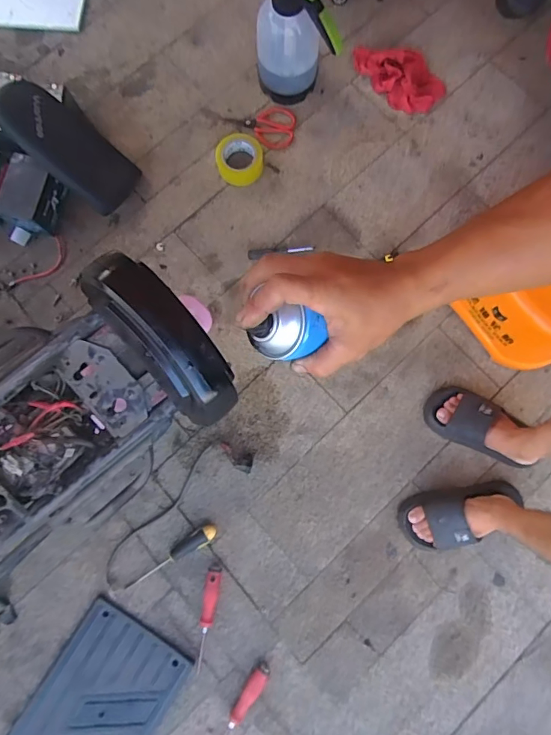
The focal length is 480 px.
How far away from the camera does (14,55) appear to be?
3.725ft

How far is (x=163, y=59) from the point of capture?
44.77 inches

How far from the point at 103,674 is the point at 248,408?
0.605 meters

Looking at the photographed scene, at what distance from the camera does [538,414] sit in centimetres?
104.1

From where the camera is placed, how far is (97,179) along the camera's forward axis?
106.7 cm

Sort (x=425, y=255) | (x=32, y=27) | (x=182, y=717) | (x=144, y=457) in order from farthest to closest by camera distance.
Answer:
(x=32, y=27) → (x=182, y=717) → (x=144, y=457) → (x=425, y=255)

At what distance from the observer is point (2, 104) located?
0.948 meters

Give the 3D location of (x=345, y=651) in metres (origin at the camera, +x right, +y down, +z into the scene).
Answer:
(0.143, 0.572, 1.000)

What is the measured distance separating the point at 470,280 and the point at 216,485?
2.667ft

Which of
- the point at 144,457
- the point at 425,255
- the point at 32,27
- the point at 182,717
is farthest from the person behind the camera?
the point at 32,27

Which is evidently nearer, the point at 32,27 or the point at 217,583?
the point at 217,583

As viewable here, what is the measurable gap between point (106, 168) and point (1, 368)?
536mm

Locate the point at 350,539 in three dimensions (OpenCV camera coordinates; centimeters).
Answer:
(16.0, 36.3, 103.3)

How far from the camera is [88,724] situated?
998 millimetres

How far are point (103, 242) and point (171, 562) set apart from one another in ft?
2.335

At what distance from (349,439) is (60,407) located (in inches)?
25.13

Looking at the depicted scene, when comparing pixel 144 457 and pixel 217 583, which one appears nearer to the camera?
pixel 144 457

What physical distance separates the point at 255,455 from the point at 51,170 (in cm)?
75.4

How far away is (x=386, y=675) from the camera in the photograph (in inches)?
39.07

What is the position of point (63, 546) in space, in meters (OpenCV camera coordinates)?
(-0.444, 0.373, 1.040)

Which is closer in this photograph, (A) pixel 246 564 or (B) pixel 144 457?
(B) pixel 144 457

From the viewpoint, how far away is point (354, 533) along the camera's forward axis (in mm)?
1034

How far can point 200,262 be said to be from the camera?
1.092 m
